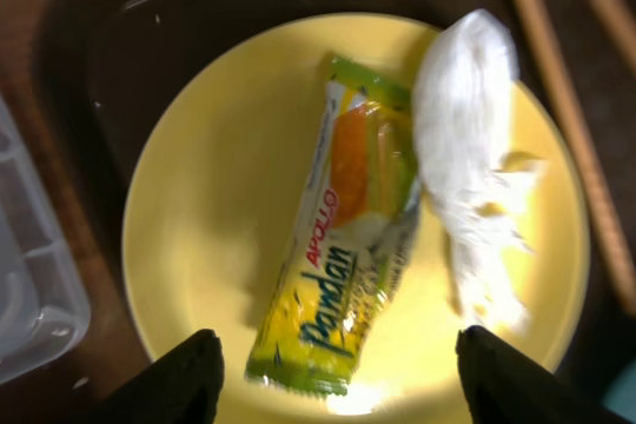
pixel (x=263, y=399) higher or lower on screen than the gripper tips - lower
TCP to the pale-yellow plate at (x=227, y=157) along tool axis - 8.4 cm
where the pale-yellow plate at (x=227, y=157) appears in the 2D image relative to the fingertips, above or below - above
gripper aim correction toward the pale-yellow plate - left 4.5 cm and up 2.2 cm
